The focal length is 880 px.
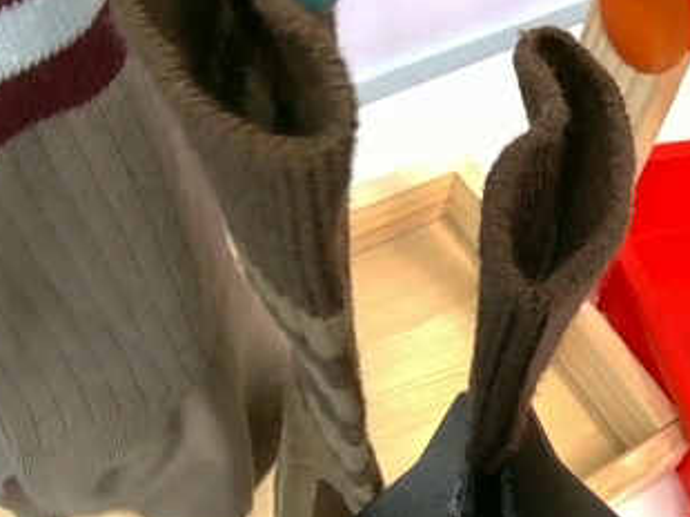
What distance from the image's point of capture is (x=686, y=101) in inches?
26.63

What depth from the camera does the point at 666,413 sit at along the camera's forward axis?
1.474 ft

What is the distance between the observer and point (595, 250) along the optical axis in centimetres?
9.4

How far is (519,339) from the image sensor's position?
0.301 feet

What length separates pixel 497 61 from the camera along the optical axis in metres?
0.691

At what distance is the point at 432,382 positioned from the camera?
20.20 inches

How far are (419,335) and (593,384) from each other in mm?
109

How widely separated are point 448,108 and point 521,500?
0.584m

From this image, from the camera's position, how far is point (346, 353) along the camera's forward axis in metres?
0.126

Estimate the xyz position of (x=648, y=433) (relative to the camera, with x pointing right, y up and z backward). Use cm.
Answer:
(16.7, -9.7, -45.9)

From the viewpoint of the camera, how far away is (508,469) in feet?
0.339

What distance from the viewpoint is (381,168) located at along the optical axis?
61.8 cm

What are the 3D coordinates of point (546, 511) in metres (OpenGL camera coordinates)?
(0.021, -0.027, -0.089)

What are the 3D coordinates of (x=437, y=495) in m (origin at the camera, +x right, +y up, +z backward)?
(0.010, -0.026, -0.096)
